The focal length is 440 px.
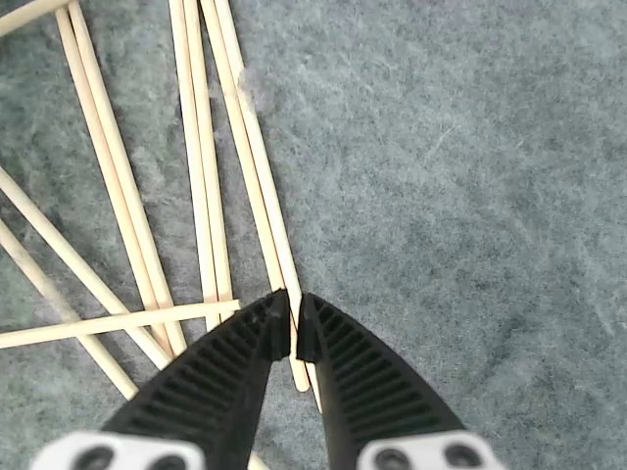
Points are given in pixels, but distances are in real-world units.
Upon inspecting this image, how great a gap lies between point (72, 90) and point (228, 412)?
16.1cm

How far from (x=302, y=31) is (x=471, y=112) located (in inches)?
3.22

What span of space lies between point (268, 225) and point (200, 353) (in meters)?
0.09

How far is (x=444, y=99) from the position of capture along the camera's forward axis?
19.4 cm

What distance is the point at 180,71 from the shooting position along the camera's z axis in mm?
184

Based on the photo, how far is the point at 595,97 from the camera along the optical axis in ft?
0.65

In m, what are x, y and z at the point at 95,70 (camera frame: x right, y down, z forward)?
(-0.094, -0.067, 0.182)

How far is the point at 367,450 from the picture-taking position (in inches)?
2.89

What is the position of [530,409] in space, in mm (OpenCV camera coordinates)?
(88, 74, 189)

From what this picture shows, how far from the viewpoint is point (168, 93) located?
0.609 ft

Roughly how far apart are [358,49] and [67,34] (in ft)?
0.40

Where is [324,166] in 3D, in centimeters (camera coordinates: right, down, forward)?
(0.0, -2.9, 18.9)

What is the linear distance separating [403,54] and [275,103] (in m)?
0.06

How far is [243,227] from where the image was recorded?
0.18 metres

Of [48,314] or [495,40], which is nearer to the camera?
[48,314]

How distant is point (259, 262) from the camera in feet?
0.60

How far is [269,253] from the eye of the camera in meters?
0.18

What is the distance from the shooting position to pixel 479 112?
0.20m

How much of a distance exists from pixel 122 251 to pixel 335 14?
13.6 centimetres
